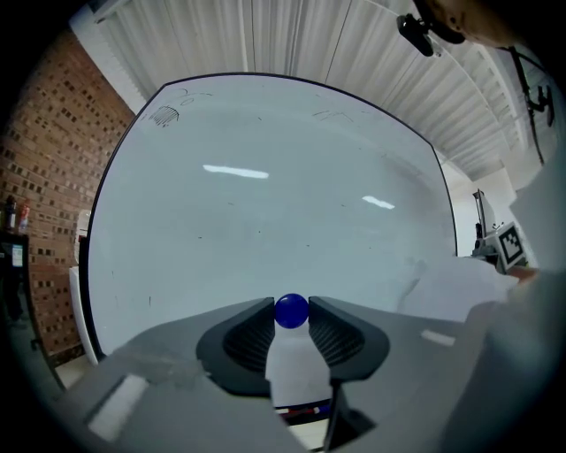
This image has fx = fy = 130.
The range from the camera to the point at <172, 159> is 20.2 centimeters.
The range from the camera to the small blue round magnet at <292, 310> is 10.3 centimeters.
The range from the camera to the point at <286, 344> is 19.4 centimeters.
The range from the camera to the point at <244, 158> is 22.5 centimeters.
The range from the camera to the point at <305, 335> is 20.1 centimeters.
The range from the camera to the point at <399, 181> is 28.2 centimeters.
